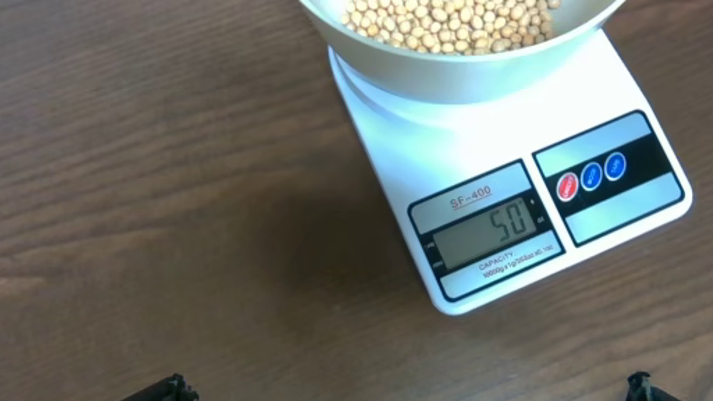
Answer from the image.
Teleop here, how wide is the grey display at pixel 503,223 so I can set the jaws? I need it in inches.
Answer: 0.8in
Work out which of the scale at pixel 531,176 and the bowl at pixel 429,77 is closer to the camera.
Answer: the bowl
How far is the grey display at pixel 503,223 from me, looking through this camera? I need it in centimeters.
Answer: 23.5cm
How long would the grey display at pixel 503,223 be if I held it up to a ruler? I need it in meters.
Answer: 0.050m
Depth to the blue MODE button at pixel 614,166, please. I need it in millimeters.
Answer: 240mm
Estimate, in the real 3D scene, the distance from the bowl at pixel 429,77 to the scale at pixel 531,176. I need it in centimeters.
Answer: 8.8cm
